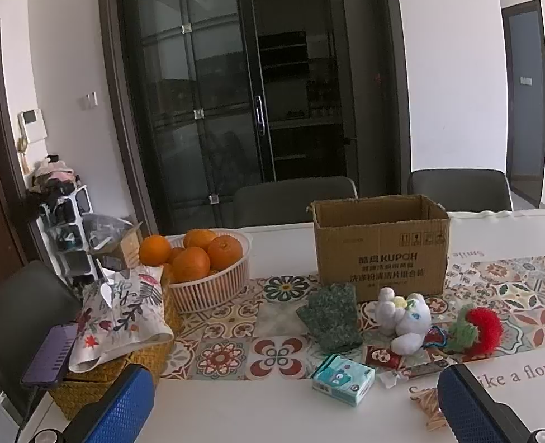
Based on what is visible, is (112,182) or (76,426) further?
(112,182)

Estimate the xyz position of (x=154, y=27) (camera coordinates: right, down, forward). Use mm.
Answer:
(-668, -1107, 1638)

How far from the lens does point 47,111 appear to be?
1750mm

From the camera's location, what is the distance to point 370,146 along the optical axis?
6.234 feet

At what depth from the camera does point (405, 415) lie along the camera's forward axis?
13.89 inches

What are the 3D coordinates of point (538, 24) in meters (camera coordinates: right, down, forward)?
(2.545, -2.119, 2.231)

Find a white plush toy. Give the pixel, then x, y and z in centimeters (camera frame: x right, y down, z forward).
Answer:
[403, 323], at (19.0, 14.4, 45.7)

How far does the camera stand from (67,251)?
5.990ft

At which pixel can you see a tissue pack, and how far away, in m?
(343,381), 0.396 m

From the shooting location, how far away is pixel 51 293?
0.80 meters

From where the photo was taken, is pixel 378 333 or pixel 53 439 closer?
pixel 53 439

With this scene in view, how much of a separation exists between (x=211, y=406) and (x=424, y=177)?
888 millimetres

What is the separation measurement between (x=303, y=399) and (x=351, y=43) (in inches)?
71.88

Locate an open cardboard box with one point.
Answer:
(381,241)

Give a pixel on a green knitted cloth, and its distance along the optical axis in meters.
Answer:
(331,317), 0.511 meters

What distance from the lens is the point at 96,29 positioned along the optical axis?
155.7cm

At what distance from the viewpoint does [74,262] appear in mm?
1864

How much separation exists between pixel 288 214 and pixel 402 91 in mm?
1028

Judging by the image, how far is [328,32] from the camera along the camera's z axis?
1.73 m

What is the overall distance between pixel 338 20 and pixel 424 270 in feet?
5.42

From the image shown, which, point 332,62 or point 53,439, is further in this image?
point 332,62

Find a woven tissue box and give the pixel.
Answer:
(117, 364)
